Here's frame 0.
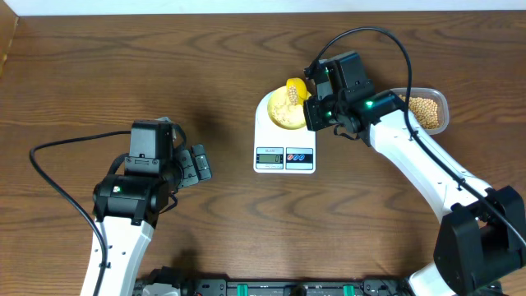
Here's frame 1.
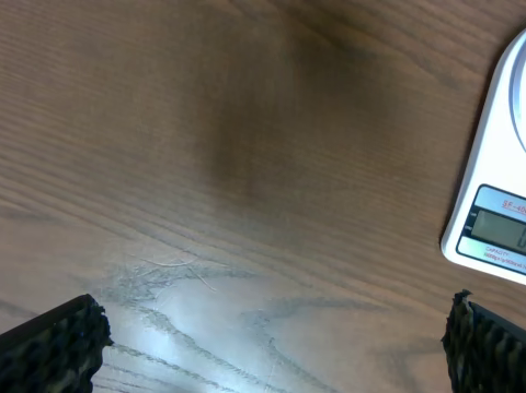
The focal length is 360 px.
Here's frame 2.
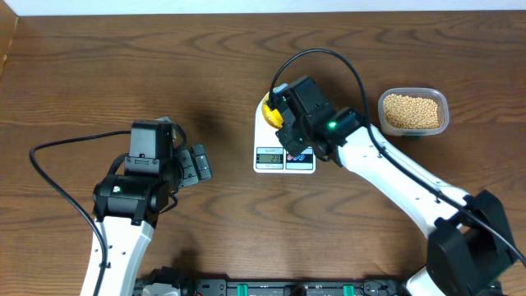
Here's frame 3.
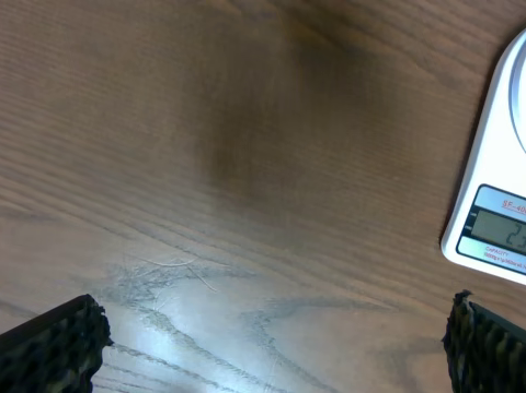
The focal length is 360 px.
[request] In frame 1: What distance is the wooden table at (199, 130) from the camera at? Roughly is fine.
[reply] Around 26 centimeters
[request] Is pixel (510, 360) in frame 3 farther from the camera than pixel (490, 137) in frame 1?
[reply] No
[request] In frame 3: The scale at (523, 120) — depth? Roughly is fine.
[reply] Around 24 centimeters
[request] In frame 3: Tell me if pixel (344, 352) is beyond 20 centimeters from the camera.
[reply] Yes
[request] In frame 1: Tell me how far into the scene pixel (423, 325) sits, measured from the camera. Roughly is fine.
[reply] Around 27 centimeters
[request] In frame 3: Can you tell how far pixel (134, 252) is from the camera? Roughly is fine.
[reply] Around 25 centimeters
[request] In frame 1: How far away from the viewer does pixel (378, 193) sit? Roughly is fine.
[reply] Around 27 centimeters
